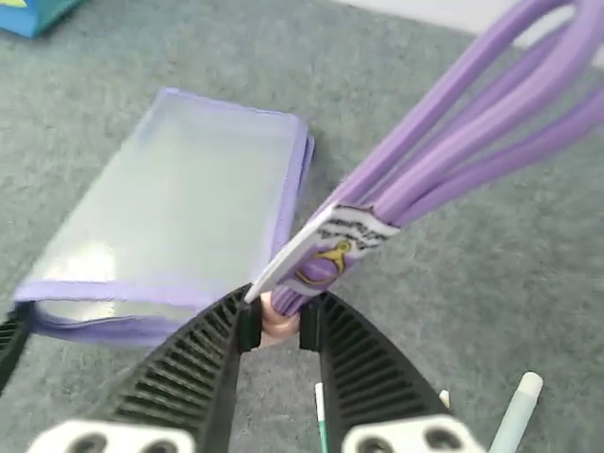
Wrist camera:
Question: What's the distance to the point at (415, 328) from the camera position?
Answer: 11.1 in.

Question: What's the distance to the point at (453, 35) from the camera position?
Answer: 15.3 in.

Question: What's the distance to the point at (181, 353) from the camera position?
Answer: 3.8 in.

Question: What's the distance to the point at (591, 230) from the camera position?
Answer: 12.0 in.

